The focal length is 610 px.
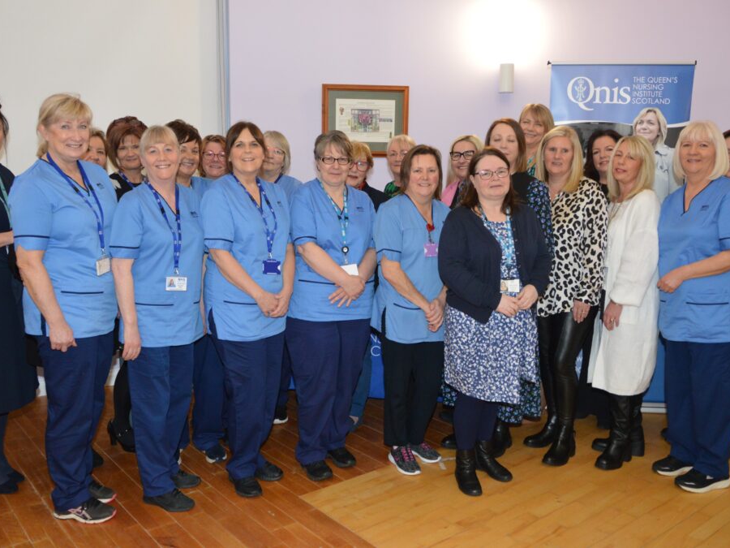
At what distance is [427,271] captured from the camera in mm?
2994

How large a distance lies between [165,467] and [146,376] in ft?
1.51

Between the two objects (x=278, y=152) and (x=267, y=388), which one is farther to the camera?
(x=278, y=152)

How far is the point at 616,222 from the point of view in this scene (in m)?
3.13

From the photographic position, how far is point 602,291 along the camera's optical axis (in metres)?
3.23

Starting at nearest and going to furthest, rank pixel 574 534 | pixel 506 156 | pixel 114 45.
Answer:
pixel 574 534
pixel 506 156
pixel 114 45

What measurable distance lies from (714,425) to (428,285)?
5.13ft

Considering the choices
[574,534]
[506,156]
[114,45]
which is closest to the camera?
[574,534]

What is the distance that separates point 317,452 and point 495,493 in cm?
91

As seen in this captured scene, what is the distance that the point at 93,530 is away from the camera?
8.48ft

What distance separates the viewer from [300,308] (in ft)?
9.77

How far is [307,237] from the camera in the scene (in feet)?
9.58

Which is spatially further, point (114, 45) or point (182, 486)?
point (114, 45)

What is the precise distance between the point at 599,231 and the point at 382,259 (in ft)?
3.64

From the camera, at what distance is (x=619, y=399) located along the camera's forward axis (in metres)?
3.20

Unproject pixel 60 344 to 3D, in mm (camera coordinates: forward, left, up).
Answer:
(2403, 1204, -279)

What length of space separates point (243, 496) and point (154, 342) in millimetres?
871

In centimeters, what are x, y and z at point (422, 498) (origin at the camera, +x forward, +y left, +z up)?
(288, -28, -107)

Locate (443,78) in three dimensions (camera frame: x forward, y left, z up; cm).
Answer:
(543, -70, 175)

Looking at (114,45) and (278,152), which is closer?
(278,152)

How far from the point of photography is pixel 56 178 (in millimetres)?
2437

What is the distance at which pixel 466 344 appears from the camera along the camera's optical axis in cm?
282

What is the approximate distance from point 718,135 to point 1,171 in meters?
3.45
